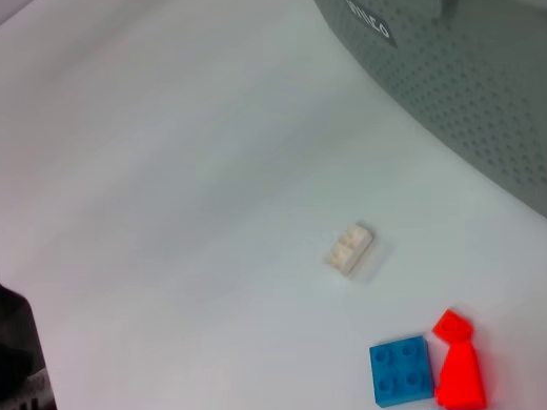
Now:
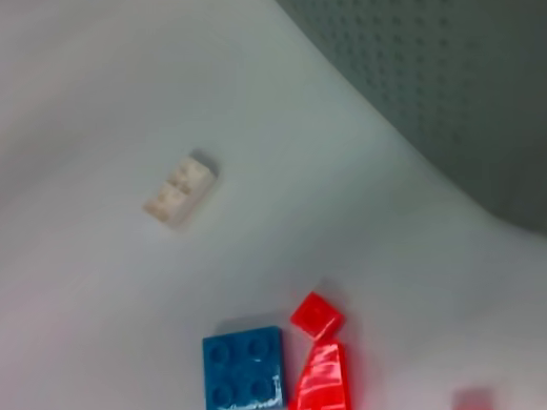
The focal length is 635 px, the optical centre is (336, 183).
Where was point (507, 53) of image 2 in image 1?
[541, 97]
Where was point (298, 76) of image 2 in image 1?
[429, 162]
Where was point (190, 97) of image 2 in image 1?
[353, 185]
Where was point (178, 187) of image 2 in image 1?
[346, 245]
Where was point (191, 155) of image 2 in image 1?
[356, 224]
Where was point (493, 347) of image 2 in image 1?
out of view
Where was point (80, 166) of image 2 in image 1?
[279, 239]
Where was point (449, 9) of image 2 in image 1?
[506, 80]
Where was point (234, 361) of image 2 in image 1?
[393, 361]
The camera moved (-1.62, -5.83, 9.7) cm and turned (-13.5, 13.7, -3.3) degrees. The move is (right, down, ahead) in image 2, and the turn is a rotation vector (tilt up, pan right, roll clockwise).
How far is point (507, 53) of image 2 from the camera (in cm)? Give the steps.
Match in image 1: (541, 97)
Lens distortion: small
Corrected for the turn = (541, 97) rotated by (13.5, -13.7, 3.3) degrees = (398, -48)
Shift in x = 398 - 507 = -109 px
Pixels from centre = 398 - 336 = 62 px
Depth = (focal length × move right - pixels from centre × move ahead) / shift = (635 × (-1.62) - 62 × 9.7) / (-109) = (-1028.7 - 601.4) / (-109) = -1630.1 / (-109) = 15.0 cm
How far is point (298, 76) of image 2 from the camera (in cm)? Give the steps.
Match in image 1: (429, 162)
Lens distortion: small
Corrected for the turn = (429, 162) rotated by (13.5, -13.7, 3.3) degrees = (282, 9)
Shift in y = 9 - 76 = -67 px
Pixels from centre = 9 - 183 = -174 px
Depth = (focal length × move down - pixels from centre × move ahead) / shift = (635 × (-5.83) - (-174) × 9.7) / (-67) = (-3702.05 - (-1687.8)) / (-67) = -2014.25 / (-67) = 30.1 cm
